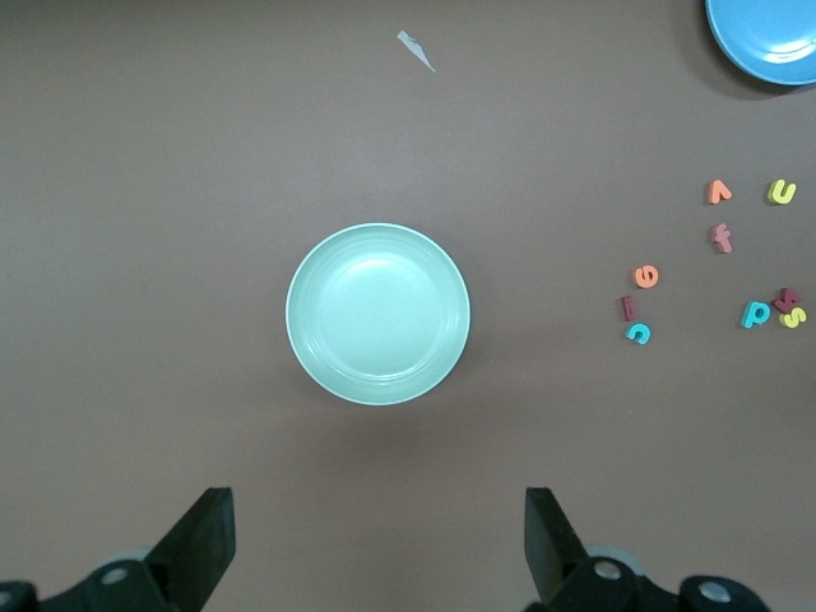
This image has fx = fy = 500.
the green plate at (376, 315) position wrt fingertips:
Left 3.0 cm, up 2.4 cm, forward 39.3 cm
